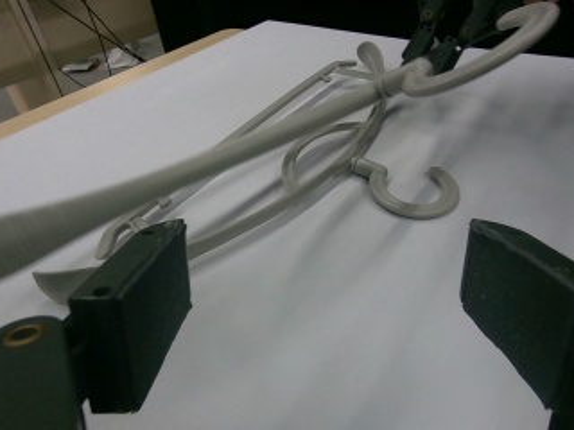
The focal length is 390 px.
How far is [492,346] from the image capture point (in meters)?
0.195

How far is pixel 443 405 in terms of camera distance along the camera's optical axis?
0.175m

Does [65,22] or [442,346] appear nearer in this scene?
[442,346]

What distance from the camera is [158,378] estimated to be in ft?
0.630

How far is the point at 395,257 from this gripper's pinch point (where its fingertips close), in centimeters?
14.5

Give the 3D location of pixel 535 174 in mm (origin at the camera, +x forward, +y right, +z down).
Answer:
(299, 194, -32)

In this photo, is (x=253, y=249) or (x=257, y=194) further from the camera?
(x=257, y=194)

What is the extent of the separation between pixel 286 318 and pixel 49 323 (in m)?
0.160

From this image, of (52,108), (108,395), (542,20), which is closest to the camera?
(108,395)

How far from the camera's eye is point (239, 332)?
20.9 centimetres

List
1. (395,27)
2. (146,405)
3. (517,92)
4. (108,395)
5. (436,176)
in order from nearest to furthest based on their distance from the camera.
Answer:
(108,395), (146,405), (436,176), (517,92), (395,27)

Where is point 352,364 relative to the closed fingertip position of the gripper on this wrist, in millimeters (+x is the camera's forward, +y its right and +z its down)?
(80, 20, 68)

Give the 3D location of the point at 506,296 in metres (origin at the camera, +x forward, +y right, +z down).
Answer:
(0.083, 0.048, 0.018)

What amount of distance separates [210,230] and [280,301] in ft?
0.263

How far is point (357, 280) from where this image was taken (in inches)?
9.14

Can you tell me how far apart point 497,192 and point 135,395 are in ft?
0.943

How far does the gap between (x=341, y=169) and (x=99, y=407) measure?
0.254 meters

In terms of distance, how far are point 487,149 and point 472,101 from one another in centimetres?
9.2

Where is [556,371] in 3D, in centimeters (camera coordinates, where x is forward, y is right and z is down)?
(6.9, 4.9, 2.8)

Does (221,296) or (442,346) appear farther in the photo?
(221,296)

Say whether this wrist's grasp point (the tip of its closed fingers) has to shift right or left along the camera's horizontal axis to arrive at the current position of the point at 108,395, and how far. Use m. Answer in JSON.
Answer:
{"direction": "left", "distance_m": 0.044}

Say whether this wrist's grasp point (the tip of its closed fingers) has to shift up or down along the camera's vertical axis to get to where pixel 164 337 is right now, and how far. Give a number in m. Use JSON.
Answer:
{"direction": "down", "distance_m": 0.020}

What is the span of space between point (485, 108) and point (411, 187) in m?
0.157

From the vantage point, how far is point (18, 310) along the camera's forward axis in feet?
0.747

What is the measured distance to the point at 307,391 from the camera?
0.602 ft

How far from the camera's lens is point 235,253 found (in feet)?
0.835

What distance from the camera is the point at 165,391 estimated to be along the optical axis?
18.6cm
